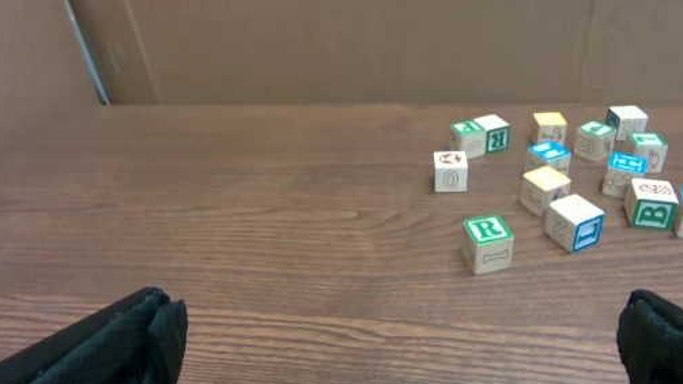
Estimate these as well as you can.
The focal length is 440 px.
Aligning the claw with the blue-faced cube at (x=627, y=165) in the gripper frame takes 8.5 inches right and 4.2 inches down.
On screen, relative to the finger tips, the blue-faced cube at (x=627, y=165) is higher.
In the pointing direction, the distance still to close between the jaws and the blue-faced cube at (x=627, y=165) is 11.0 inches.
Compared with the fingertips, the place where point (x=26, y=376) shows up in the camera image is lower.
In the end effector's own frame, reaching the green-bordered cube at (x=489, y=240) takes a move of 2.9 inches right, 4.8 inches down and 7.5 inches forward.
